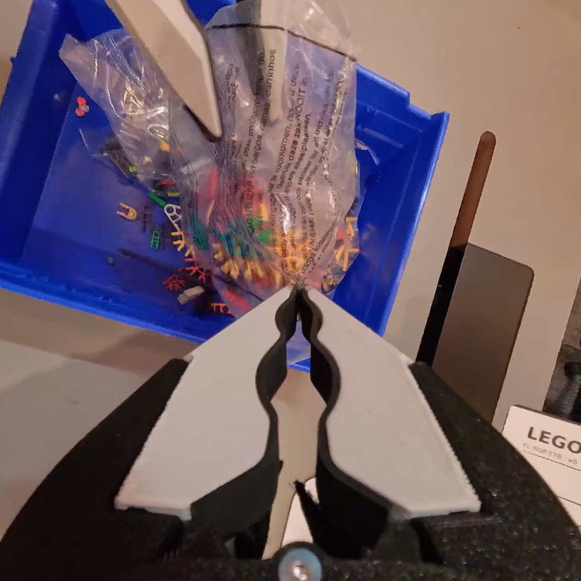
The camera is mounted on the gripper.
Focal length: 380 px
### Could you estimate how far the blue bin seen at (x=11, y=189) is from the camera in centimeters?
Around 28.8 centimeters

### Distance between the spot at pixel (x=142, y=227) and the blue bin seen at (x=11, y=189) please
(Unit: centimeters)
Around 9.1 centimeters

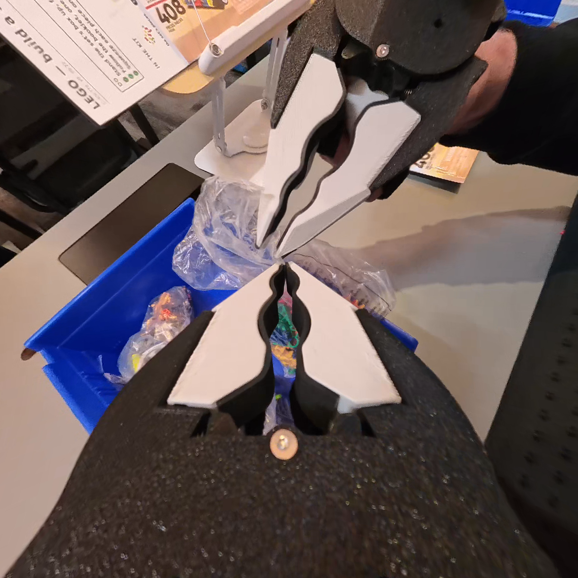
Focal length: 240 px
### Could you estimate how far the white stand seen at (x=237, y=147) is from the camera in centimeters?
Around 45.3 centimeters

### Distance between the blue bin seen at (x=94, y=315) and the white stand seen at (x=237, y=147) please
(Unit: centimeters)
Around 37.0 centimeters

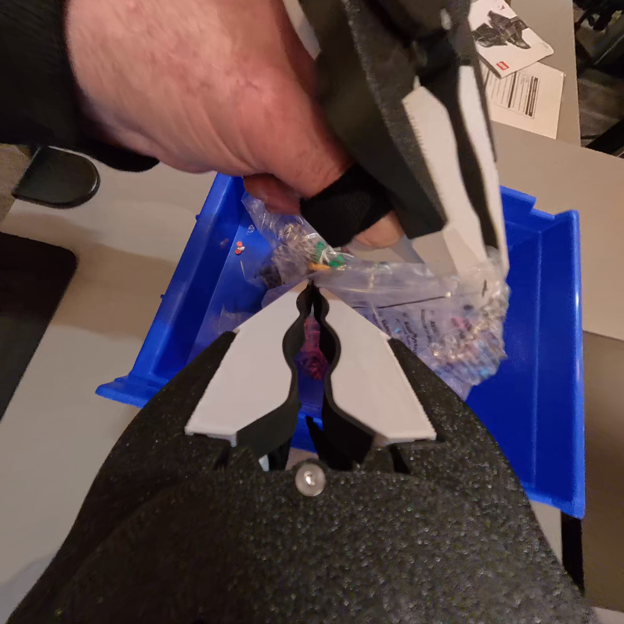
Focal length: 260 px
### Could you estimate how far the spot at pixel (x=470, y=450) is from the camera in centimeters?
Around 6.0 centimeters

### Distance between the spot at pixel (x=369, y=193) and the spot at pixel (x=395, y=353) please
(Unit: centimeters)
Around 5.6 centimeters

